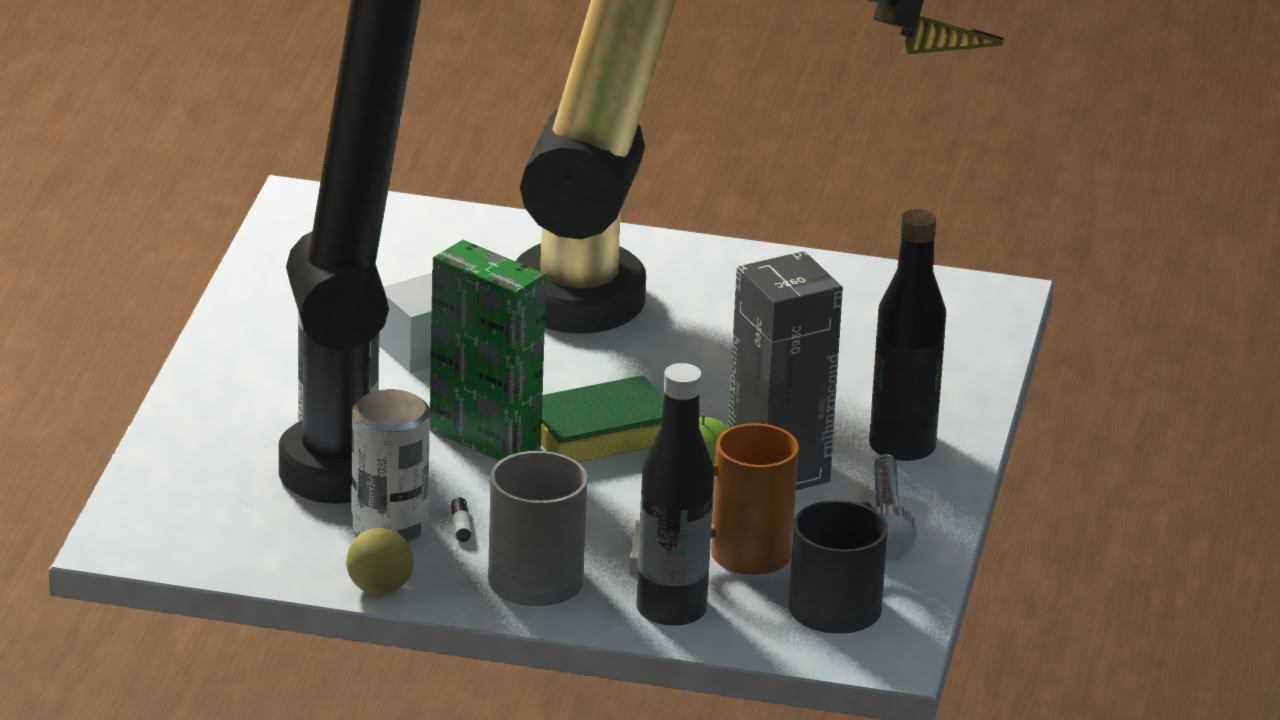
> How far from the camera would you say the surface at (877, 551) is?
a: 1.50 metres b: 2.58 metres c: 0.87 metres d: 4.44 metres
d
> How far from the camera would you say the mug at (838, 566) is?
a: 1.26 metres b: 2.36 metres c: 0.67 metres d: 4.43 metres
d
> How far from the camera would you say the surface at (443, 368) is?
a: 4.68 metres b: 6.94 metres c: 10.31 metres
a
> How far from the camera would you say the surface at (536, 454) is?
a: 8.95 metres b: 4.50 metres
b
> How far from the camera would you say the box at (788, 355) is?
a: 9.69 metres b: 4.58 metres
b
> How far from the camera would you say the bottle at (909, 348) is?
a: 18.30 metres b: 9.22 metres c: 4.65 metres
c
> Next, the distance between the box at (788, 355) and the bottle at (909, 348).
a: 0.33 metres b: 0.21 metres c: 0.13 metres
c
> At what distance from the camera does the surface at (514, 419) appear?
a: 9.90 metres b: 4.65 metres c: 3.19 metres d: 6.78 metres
b
